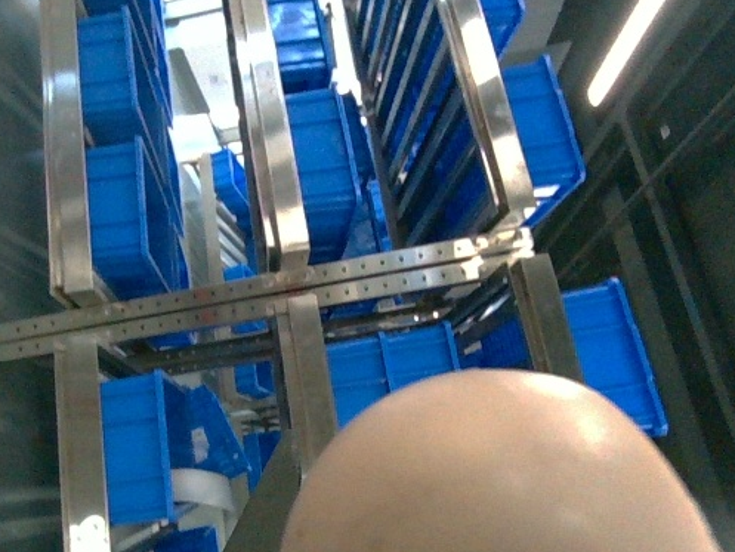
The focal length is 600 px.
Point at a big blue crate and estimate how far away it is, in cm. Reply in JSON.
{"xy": [297, 19], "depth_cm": 169.8}
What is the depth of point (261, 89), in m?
1.597
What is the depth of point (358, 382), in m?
1.413
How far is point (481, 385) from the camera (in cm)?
8.1
